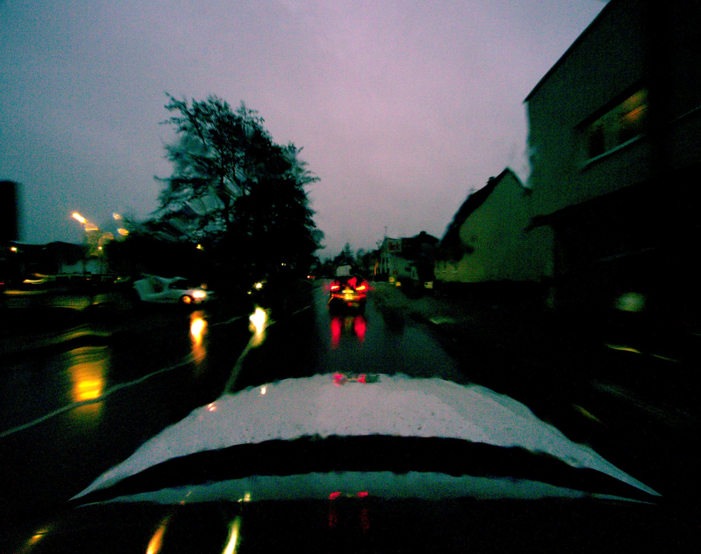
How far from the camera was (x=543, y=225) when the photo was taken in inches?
378

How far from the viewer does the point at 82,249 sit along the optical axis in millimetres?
20142

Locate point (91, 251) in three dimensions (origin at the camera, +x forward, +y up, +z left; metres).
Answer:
(19.56, 1.73, 19.68)

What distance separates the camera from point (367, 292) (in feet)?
41.5

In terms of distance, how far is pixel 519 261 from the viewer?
19450mm

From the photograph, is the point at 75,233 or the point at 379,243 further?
the point at 379,243

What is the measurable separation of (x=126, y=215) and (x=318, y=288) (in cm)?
2062

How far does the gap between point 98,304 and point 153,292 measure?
2.05 m

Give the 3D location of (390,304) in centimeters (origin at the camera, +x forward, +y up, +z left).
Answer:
(1414, -155, -190)

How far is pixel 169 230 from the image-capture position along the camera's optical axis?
64.6 feet

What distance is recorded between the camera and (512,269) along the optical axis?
19.3 metres

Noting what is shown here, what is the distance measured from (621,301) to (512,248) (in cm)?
1686

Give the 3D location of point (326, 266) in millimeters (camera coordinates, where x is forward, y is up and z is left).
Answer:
(12599, 440, 1380)

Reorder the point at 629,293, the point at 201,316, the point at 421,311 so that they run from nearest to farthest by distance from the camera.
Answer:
1. the point at 629,293
2. the point at 421,311
3. the point at 201,316

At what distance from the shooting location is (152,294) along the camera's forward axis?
13193 mm

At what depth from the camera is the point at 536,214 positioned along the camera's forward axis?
32.4 ft

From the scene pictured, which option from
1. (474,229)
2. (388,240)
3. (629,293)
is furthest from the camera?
(388,240)

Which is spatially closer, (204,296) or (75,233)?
(204,296)

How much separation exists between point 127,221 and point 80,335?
19.9 meters

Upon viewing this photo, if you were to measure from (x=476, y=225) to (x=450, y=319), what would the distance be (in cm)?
1293

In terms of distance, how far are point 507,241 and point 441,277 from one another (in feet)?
21.7

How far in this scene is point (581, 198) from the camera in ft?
25.6
